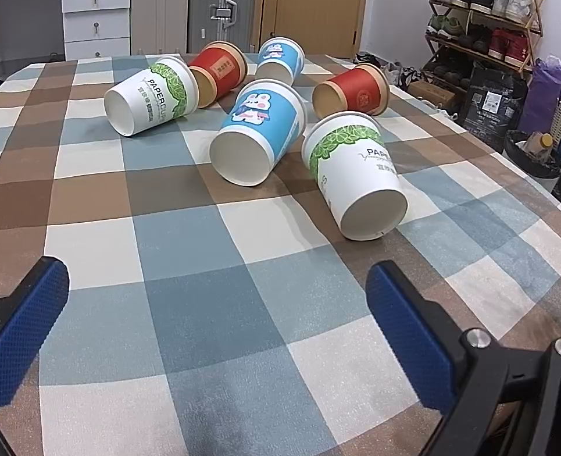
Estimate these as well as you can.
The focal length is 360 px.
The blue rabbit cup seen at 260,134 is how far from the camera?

27.8 centimetres from the camera.

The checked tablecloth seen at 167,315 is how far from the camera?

19.8 centimetres from the camera.

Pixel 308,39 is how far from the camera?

263.6 centimetres from the camera.

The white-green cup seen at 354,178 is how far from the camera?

24.7 centimetres from the camera.

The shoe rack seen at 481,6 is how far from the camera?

147.5 centimetres from the camera.

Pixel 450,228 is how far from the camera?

30.6 centimetres from the camera.

